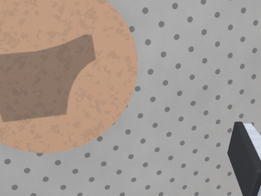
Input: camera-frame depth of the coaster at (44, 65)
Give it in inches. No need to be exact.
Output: 7 in.
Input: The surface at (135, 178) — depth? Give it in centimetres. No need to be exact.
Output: 23 cm.
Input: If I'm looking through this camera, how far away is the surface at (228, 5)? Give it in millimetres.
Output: 201 mm.
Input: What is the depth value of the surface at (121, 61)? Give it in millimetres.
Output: 188 mm.
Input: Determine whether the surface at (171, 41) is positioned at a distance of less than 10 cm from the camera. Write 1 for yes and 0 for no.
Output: 0
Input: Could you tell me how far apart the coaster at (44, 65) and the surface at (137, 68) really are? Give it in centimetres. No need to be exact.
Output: 6 cm.
